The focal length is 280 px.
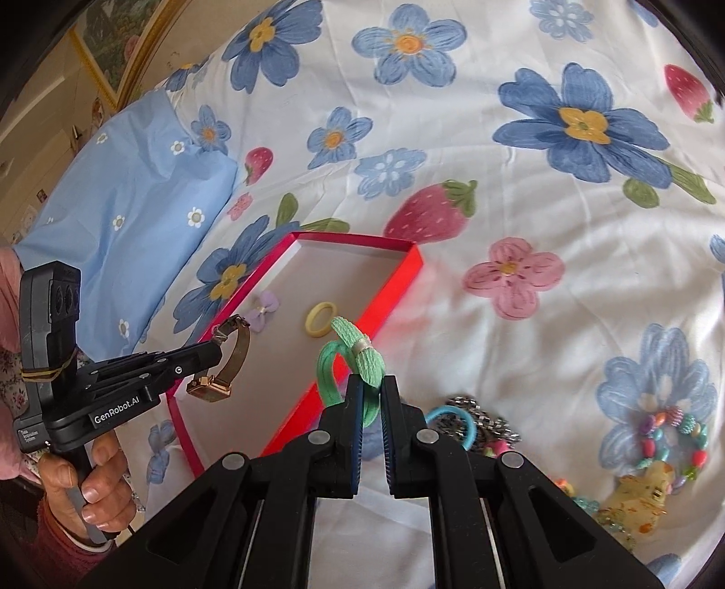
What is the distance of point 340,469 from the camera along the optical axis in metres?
0.07

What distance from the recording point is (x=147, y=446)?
0.28 meters

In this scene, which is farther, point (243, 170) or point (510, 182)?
point (243, 170)

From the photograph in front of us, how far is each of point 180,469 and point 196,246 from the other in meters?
0.54

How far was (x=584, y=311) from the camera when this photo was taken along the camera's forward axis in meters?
0.15

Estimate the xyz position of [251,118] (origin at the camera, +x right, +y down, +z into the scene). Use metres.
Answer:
(-0.266, -0.438, 0.487)

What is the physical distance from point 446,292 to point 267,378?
0.19 meters

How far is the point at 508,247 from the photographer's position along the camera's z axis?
21.8cm

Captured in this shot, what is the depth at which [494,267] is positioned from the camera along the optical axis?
215 millimetres

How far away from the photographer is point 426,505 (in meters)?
0.13

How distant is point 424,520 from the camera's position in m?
0.12

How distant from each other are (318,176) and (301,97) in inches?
7.51

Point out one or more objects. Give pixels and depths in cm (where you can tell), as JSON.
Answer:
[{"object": "chain", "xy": [480, 422]}, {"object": "watch", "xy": [227, 367], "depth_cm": 17.0}, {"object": "blue ring", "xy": [453, 422]}, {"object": "blue pillow", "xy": [123, 227]}, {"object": "yellow charm", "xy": [644, 499]}, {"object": "green hair tie", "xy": [358, 358]}]

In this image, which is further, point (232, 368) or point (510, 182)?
point (510, 182)

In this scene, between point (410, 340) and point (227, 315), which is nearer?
point (410, 340)

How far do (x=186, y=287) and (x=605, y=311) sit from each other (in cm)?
63.8

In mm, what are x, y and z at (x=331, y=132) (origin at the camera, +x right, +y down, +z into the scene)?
(-68, -336, 446)

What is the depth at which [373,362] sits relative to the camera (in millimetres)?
125
